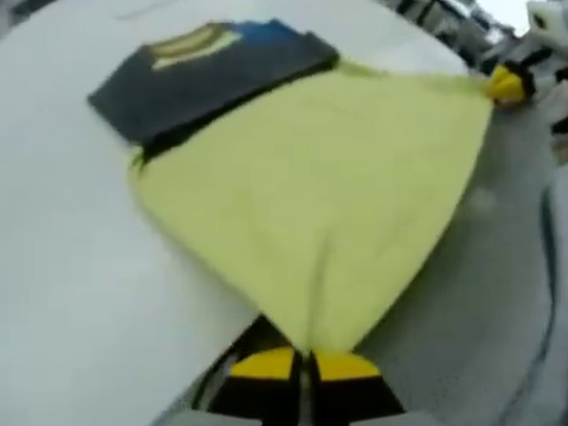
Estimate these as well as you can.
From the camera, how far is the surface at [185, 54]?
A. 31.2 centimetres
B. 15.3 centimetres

A.

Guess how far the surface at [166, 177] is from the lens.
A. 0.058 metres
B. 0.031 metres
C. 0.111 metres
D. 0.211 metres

D.

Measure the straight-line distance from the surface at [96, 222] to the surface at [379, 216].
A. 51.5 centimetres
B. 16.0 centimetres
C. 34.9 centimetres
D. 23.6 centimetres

D.

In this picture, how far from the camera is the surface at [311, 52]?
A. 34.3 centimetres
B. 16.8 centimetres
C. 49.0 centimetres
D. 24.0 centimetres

A.

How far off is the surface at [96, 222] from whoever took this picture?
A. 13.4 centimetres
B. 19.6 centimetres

B.

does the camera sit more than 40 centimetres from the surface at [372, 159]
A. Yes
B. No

B.

